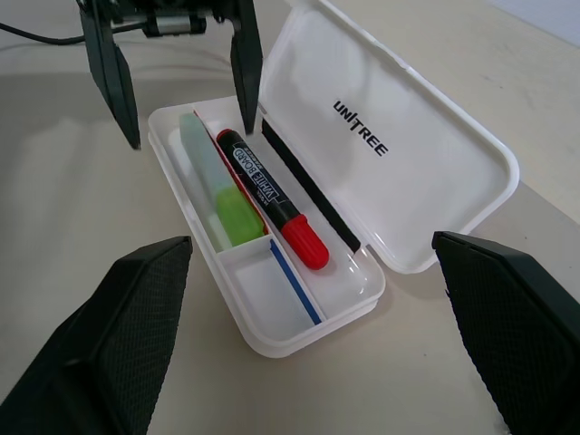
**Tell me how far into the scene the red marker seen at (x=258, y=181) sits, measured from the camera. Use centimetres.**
It's about 22.9 cm away.

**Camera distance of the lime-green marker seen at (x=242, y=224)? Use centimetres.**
20.3 cm.

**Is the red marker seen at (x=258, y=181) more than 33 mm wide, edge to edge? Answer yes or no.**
no

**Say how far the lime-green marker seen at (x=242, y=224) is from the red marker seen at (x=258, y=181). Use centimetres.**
approx 3.8 cm

